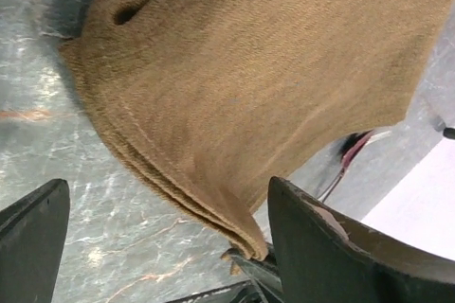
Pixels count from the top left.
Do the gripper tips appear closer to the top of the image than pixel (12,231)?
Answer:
Yes.
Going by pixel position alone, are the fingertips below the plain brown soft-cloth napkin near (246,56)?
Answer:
Yes.
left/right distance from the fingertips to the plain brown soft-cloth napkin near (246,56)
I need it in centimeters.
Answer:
That's 3.7 cm to the right.
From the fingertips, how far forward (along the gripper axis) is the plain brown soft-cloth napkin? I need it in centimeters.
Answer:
Approximately 6.4 cm.
